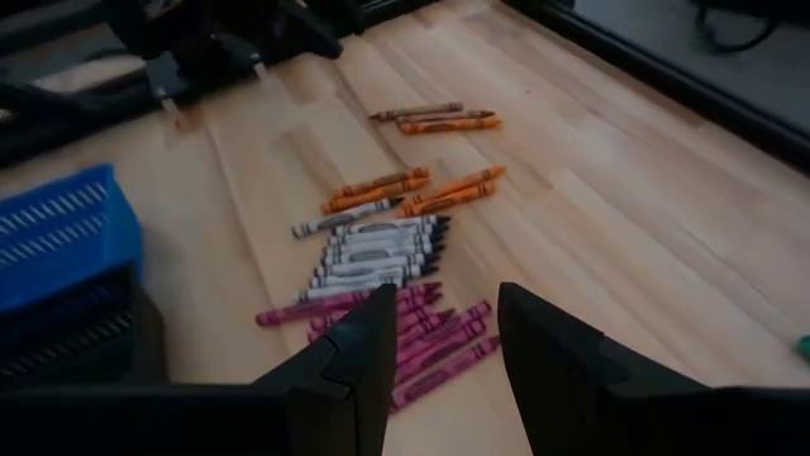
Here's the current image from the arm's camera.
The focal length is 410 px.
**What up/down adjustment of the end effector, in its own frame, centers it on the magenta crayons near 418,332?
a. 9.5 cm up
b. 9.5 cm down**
b.

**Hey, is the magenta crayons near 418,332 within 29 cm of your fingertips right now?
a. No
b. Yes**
b.

